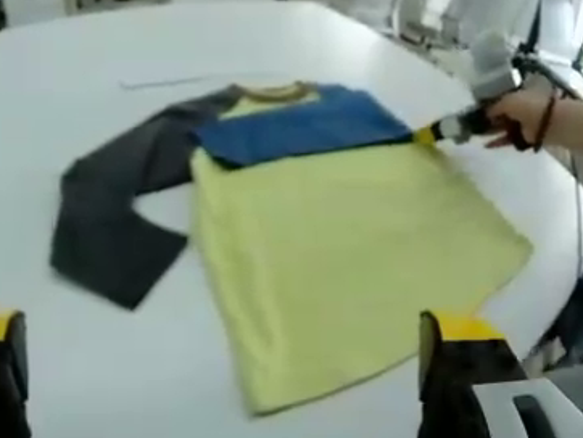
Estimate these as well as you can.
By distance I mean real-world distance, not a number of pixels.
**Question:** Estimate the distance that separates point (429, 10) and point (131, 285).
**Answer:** I get 165.7 in.

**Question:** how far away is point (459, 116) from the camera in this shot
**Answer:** Maybe 15.3 in.

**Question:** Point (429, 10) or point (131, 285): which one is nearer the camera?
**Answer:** Point (131, 285) is closer.

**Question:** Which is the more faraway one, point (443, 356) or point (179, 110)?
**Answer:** Point (179, 110), it's more distant.

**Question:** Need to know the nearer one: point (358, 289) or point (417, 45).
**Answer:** Point (358, 289).

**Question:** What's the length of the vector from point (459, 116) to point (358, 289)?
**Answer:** They're about 10.4 in apart.

